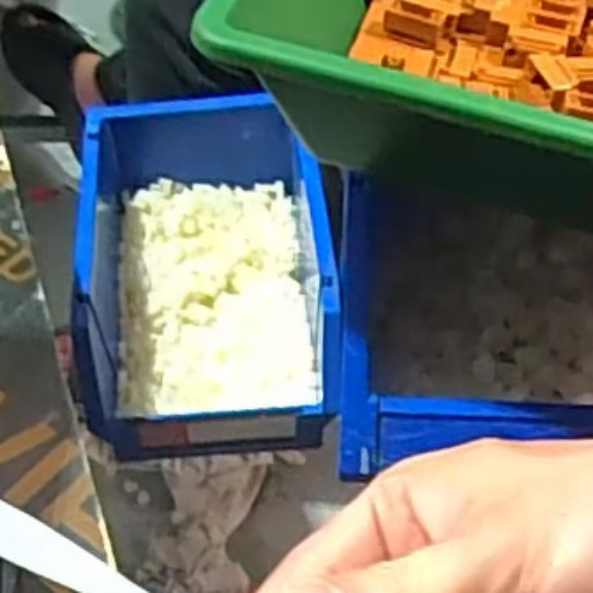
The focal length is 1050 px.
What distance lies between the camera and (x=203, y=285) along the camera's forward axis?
2.308 ft

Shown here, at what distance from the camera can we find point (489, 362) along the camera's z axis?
61.1 centimetres

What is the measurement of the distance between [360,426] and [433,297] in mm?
124

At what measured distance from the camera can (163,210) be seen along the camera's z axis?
0.73 m

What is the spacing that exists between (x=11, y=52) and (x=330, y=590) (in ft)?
4.26

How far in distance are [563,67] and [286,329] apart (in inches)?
9.65

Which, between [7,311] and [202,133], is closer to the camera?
[7,311]

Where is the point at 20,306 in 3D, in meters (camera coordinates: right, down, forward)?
(-0.133, 0.005, 0.502)

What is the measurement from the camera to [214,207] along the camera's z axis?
0.74 m

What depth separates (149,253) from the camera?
0.71m

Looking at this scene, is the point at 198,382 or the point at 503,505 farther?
the point at 198,382

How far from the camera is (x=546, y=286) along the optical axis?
64.4 cm

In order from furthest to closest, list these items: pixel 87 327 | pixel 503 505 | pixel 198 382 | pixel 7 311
pixel 198 382
pixel 87 327
pixel 7 311
pixel 503 505

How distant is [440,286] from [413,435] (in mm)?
127

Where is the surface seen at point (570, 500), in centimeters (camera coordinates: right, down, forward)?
(7.1, 5.3, 26.9)

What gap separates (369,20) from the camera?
0.57 meters

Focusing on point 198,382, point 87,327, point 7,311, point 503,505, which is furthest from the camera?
point 198,382

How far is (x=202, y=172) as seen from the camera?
2.469 ft

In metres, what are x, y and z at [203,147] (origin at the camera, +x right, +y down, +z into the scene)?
(-0.065, -0.104, 0.742)

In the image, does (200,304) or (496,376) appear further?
(200,304)

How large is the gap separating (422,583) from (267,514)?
977 millimetres

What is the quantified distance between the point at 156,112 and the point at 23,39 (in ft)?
2.60

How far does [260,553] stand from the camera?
1.17 metres
